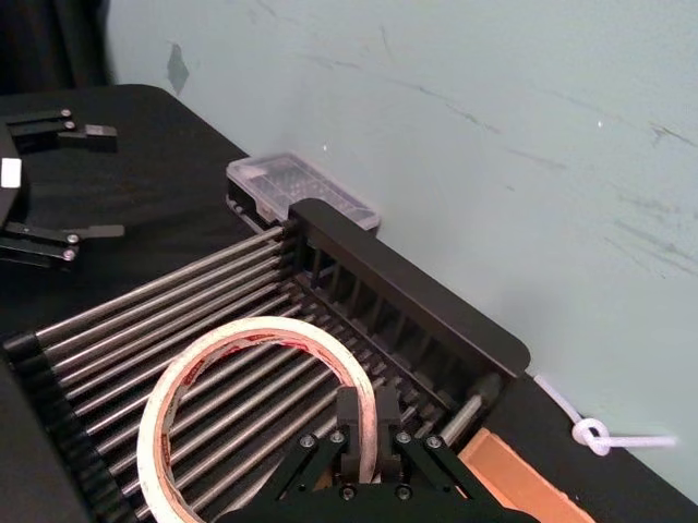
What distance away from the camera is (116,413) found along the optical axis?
0.893 ft

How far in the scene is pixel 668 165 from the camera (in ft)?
0.80

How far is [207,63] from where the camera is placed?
0.59m

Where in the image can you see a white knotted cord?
(597, 435)

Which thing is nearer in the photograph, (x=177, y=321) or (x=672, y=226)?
(x=672, y=226)

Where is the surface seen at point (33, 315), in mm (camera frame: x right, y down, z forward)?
(-253, 38, 338)

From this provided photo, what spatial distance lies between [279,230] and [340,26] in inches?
7.94

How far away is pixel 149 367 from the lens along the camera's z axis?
11.90 inches

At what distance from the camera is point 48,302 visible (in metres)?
0.35

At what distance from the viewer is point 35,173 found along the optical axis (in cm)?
47.7

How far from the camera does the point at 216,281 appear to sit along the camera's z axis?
32.6 cm

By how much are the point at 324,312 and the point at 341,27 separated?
0.848ft

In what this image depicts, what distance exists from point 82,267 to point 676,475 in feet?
1.66

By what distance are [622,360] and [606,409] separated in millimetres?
48

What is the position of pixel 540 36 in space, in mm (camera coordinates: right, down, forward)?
(120, -148, 271)

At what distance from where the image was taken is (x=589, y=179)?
27.9cm

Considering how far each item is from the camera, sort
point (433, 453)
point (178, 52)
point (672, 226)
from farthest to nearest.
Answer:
point (178, 52)
point (672, 226)
point (433, 453)

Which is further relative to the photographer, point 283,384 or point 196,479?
point 283,384
